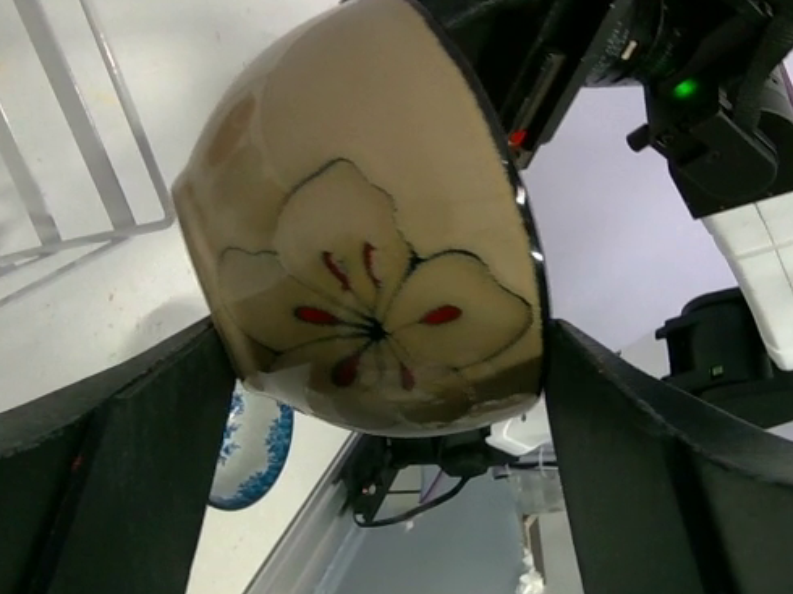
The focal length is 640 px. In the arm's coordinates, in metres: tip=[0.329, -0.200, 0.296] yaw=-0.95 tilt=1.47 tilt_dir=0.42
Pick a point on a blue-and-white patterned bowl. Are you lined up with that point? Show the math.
Blue-and-white patterned bowl: at (259, 449)
Where the gripper would land if lowered straight down: left of the picture
Error right in the picture ≈ 0.253 m
Error up in the picture ≈ 0.028 m
Picture right, in the arm's axes = (cos(yaw), sin(yaw)) = (cos(-0.95), sin(-0.95)) = (0.582, -0.813)
Picture up, in the arm's axes = (-sin(yaw), cos(yaw)) = (0.813, 0.582)
Move = error right × picture right + error up × picture up = 0.253 × (0.582, -0.813) + 0.028 × (0.813, 0.582) = (0.170, -0.189) m
Target = tip + move = (0.329, -0.200) + (0.170, -0.189) = (0.499, -0.389) m
Length of the move = √(0.170² + (-0.189)²) = 0.254 m
Lined up (within 0.02 m)? 0.254 ≥ 0.02, so no
